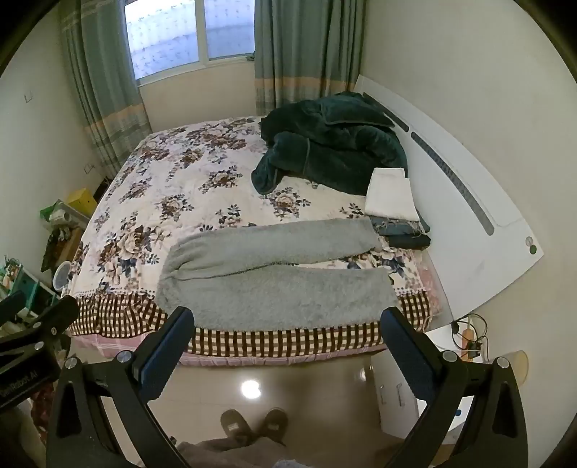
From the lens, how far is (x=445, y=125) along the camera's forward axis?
0.720 m

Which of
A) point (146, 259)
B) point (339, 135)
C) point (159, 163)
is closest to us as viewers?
point (146, 259)

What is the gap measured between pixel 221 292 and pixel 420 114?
1.278m

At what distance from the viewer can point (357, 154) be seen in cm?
105.0

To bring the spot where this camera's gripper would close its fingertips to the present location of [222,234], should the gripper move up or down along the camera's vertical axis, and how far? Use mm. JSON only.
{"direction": "up", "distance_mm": 72}

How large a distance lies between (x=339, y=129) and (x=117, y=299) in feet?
4.276

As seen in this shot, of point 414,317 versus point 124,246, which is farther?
point 124,246

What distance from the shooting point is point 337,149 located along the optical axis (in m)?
1.044

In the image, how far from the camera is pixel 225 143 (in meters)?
1.370

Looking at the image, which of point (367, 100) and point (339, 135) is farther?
point (367, 100)

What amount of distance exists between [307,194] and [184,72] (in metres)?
1.685

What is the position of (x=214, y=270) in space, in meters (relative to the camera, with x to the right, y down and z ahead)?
(-0.278, 0.103, 0.799)

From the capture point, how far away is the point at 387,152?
0.995m

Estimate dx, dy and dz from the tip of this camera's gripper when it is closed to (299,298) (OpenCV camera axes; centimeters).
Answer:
(3.9, 15.7, 61.4)

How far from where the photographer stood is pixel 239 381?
94.6cm

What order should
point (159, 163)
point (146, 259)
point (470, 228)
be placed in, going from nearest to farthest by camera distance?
point (470, 228) < point (146, 259) < point (159, 163)

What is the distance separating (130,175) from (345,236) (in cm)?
145.4

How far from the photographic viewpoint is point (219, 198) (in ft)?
3.446

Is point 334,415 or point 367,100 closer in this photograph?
point 334,415

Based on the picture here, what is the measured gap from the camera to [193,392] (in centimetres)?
88.6

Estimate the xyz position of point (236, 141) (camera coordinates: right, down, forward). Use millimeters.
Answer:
(-357, -702, 1385)

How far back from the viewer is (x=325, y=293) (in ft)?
2.477

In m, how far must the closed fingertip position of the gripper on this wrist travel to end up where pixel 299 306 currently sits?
0.624

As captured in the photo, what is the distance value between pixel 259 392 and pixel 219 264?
68.6 cm

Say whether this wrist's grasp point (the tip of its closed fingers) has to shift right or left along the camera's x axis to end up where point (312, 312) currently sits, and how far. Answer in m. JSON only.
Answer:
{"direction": "right", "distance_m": 0.083}

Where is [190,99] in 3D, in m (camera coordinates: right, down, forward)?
(-0.912, -1.345, 1.600)

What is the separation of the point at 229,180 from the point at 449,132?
1.137 metres
